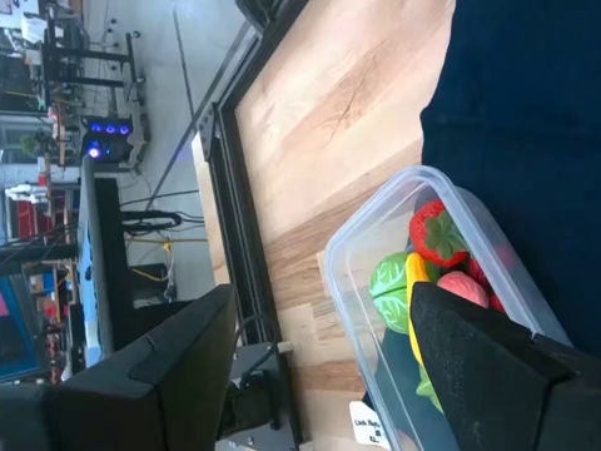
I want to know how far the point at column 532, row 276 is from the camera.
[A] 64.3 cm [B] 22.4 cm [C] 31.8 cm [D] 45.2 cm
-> B
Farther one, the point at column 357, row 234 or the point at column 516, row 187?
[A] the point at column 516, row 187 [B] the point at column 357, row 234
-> B
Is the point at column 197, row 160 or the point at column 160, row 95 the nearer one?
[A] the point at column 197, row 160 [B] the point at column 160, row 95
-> A
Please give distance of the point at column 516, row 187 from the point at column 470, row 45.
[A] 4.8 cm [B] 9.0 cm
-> B
